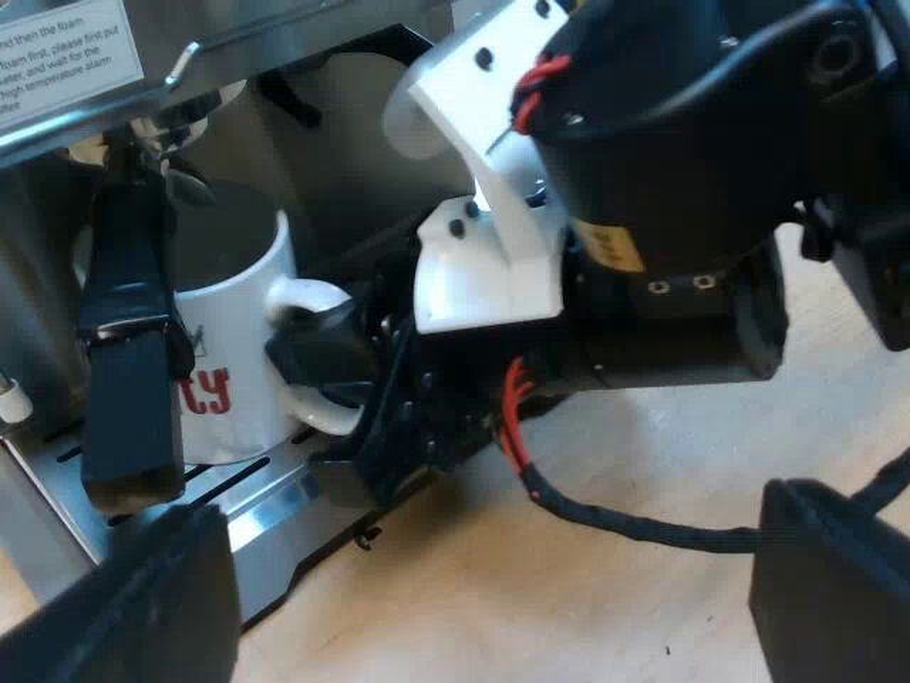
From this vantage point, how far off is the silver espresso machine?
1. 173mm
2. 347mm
2.
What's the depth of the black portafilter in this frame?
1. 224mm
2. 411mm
1.
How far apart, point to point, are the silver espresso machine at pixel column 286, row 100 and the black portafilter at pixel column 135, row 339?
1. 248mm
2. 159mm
2.
